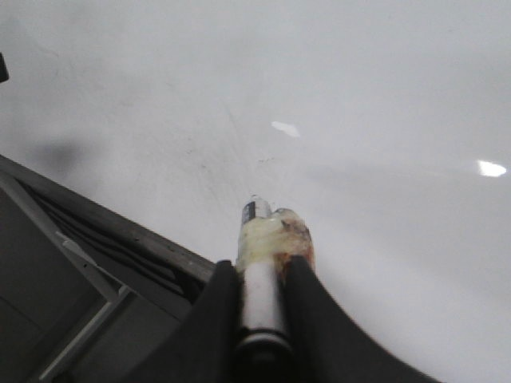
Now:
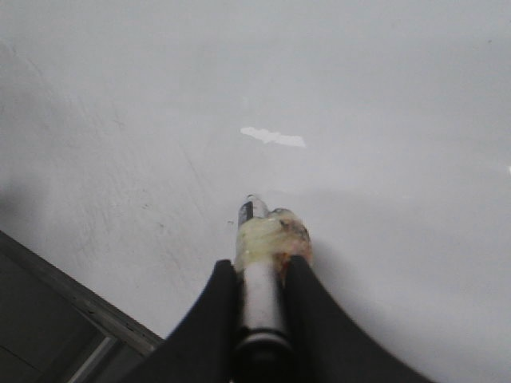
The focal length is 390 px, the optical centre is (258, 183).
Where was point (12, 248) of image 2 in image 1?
[59, 193]
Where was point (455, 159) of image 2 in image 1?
[426, 110]
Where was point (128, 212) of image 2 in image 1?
[175, 157]
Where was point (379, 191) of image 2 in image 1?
[374, 133]
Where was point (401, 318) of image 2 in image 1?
[384, 221]
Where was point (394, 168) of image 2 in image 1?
[385, 117]
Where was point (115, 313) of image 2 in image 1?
[158, 239]
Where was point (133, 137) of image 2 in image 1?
[182, 97]
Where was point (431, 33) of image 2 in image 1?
[415, 25]
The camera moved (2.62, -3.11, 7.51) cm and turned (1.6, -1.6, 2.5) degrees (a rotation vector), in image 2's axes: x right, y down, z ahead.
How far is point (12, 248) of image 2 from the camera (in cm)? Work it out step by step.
Match in image 1: (59, 193)
Lens distortion: small
With the camera's turn undone = (59, 193) rotated by (-1.6, 1.6, -2.5) degrees = (73, 212)
Shift in x = 73 - 12 = 61 px
Pixels from centre = 73 - 258 = -185 px
Depth = (focal length * move right - pixels from centre * move ahead) / shift = (390 * 2.62 - (-185) * 7.51) / 61 = (1021.8 - (-1389.35)) / 61 = 2411.15 / 61 = 39.5 cm
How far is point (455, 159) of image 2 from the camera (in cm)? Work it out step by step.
Match in image 1: (426, 110)
Lens distortion: small
With the camera's turn undone = (426, 110) rotated by (-1.6, 1.6, -2.5) degrees = (435, 113)
Shift in y = 113 - 159 = -46 px
Pixels from centre = 113 - 183 = -70 px
Depth = (focal length * move down - pixels from centre * move ahead) / shift = (390 * (-3.11) - (-70) * 7.51) / (-46) = (-1212.9 - (-525.7)) / (-46) = -687.2 / (-46) = 14.9 cm
